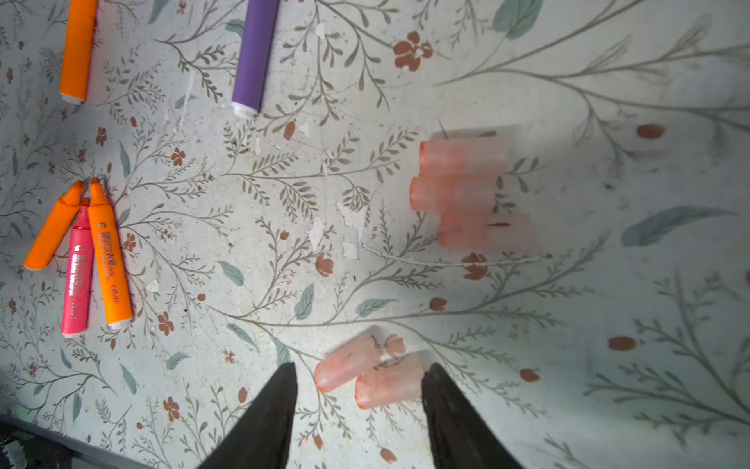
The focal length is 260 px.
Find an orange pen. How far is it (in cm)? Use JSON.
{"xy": [110, 266], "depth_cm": 21.7}
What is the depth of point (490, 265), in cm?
12.1
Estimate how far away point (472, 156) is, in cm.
11.2
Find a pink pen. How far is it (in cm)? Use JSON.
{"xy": [82, 243], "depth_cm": 23.4}
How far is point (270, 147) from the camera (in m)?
0.166
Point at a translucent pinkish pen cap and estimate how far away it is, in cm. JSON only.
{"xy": [477, 231], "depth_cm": 11.1}
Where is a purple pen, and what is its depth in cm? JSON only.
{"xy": [254, 95], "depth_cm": 15.9}
